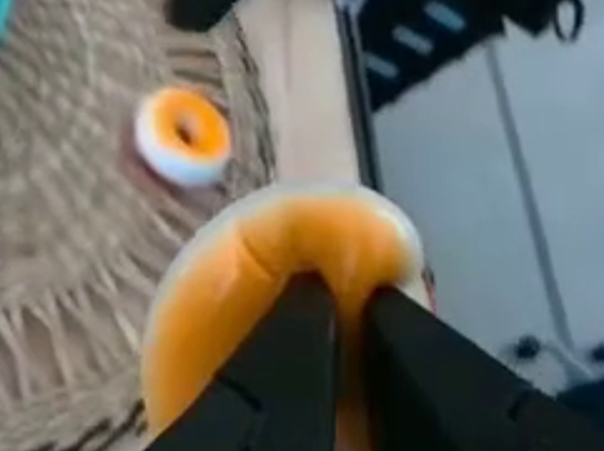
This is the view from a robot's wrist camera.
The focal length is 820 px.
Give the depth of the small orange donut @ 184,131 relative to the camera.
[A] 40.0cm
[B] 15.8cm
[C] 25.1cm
A
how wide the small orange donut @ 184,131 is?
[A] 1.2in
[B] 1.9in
B
